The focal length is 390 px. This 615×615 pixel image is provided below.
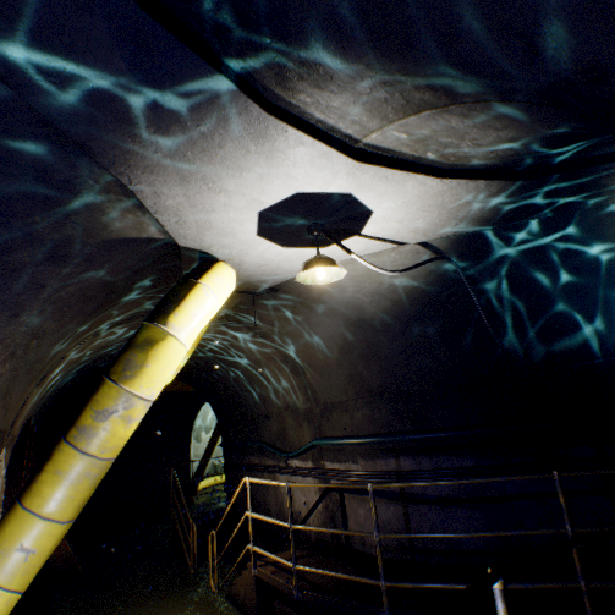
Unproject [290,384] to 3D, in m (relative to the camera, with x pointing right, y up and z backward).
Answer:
(-0.31, -1.48, -7.45)

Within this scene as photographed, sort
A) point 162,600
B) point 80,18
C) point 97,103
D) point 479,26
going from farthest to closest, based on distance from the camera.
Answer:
point 162,600 > point 97,103 > point 80,18 > point 479,26

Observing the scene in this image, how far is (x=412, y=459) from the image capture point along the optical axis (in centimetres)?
546

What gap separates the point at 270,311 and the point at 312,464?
10.1 ft

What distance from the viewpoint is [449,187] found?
10.8 feet

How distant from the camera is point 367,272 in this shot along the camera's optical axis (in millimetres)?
4923

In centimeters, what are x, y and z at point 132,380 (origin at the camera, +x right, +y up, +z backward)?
(-129, -55, -293)

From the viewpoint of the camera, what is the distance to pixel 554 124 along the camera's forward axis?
6.57ft

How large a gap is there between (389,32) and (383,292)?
12.2ft

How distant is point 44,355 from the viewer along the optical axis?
13.8 ft

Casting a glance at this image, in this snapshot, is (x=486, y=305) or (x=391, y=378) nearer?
(x=486, y=305)

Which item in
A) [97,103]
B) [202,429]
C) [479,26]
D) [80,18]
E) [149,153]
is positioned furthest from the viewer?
[202,429]

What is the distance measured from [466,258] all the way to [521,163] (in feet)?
5.26

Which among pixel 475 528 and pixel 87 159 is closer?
pixel 87 159

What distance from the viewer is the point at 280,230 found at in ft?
12.2

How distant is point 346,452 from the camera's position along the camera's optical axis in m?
6.30

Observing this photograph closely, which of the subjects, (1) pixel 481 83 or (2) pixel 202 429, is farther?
(2) pixel 202 429

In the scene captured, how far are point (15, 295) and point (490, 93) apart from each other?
3636 millimetres

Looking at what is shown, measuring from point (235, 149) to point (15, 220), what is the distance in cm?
164

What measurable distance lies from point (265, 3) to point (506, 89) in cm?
111

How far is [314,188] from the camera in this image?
3.12 m

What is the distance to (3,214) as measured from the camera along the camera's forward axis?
8.95 feet

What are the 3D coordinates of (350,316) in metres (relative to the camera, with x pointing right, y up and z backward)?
(0.62, -0.13, -5.56)
